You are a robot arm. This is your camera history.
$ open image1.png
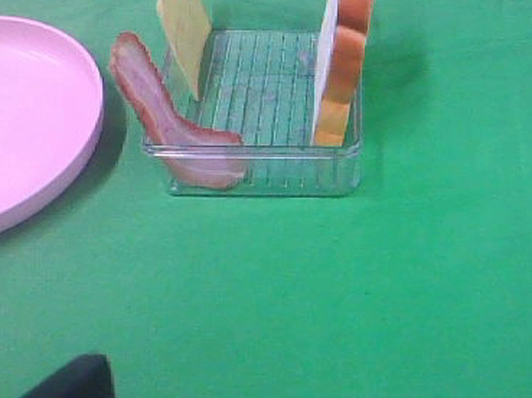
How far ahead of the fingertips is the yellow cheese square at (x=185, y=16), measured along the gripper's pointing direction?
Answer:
428mm.
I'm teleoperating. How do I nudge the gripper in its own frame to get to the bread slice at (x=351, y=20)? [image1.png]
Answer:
12mm to the right; 26mm up; 320mm forward.
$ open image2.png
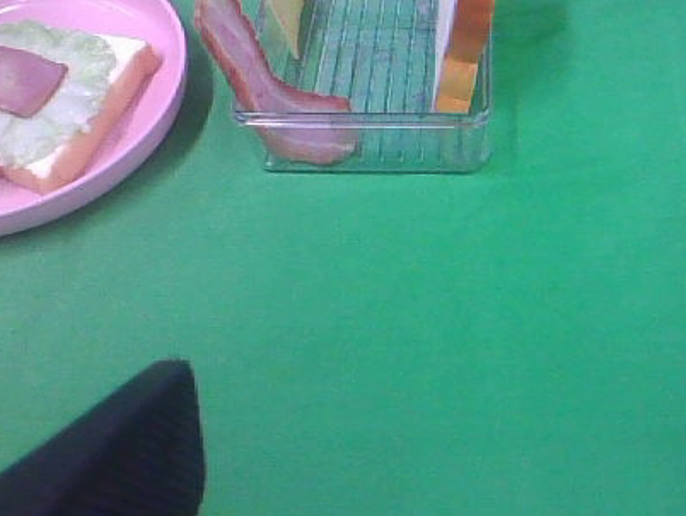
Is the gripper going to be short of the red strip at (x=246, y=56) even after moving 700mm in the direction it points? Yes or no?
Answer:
No.
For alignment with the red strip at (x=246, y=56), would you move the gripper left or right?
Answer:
Left.
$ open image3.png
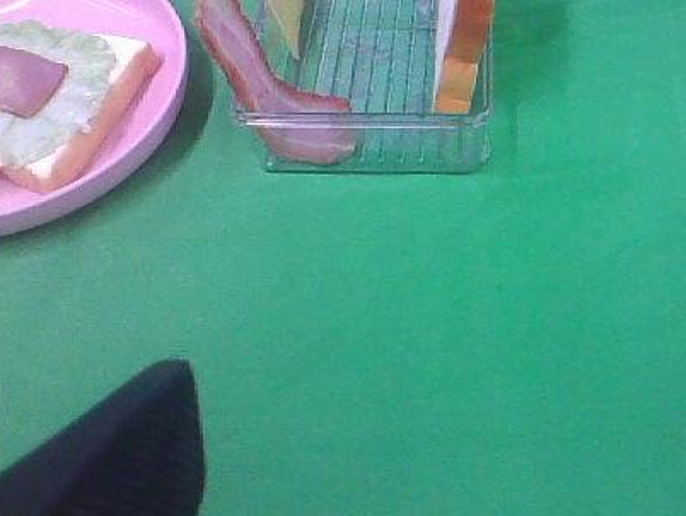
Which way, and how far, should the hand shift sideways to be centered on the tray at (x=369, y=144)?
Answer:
45mm to the left.
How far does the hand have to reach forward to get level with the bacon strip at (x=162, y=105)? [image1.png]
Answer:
341mm.
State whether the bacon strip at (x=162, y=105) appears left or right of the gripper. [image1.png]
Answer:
Left.
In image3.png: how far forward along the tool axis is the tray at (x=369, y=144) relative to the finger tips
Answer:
332mm.
